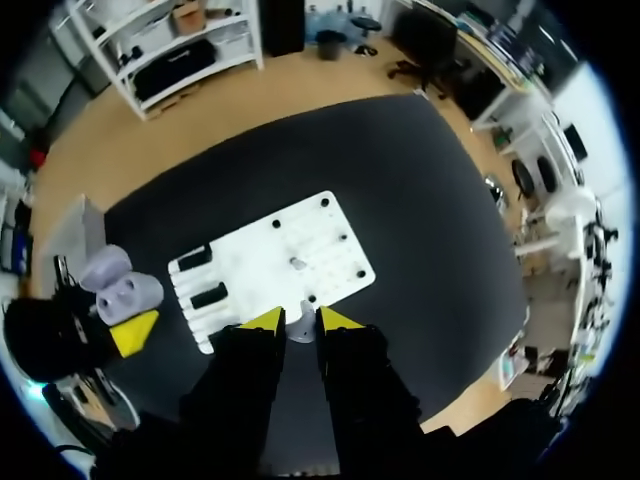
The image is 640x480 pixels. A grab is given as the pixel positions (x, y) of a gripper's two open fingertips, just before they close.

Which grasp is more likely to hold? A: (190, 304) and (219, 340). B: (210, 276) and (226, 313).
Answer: B

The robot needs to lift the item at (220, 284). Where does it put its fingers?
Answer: [[209, 283], [220, 309]]

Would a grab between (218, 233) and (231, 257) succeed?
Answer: No

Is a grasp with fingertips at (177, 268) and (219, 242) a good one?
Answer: Yes

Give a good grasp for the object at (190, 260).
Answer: [[194, 249], [204, 273]]

